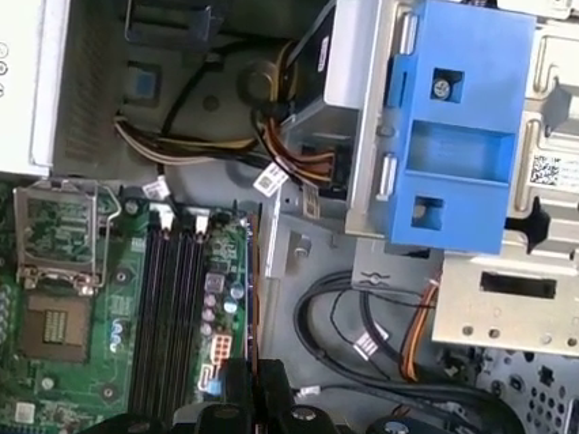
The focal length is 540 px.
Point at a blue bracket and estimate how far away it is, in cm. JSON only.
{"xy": [454, 123], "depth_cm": 17.9}
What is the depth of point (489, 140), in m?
0.187
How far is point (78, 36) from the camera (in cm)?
19.9
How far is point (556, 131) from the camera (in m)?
0.190
